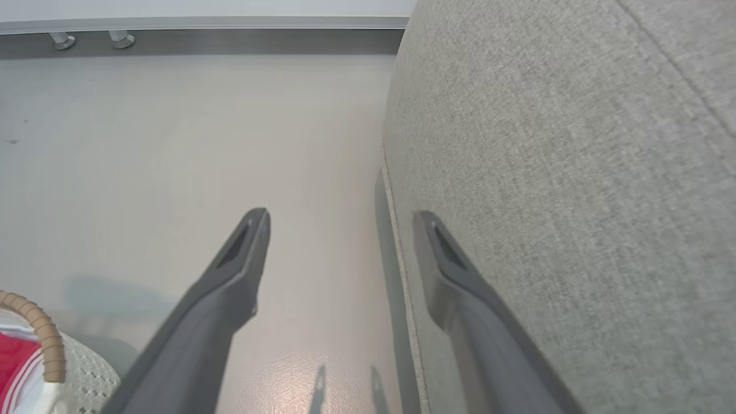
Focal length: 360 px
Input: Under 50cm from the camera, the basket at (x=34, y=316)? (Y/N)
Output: Y
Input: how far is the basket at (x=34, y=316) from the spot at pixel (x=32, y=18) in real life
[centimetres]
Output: 50.7cm
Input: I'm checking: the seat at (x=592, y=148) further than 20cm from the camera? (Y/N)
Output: N
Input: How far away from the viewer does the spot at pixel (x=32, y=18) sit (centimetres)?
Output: 45.0cm
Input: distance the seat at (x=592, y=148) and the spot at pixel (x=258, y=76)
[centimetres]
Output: 52.8cm
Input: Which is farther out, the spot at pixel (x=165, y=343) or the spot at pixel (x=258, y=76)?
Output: the spot at pixel (x=258, y=76)
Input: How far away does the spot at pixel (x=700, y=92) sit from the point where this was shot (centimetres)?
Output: 10.9cm
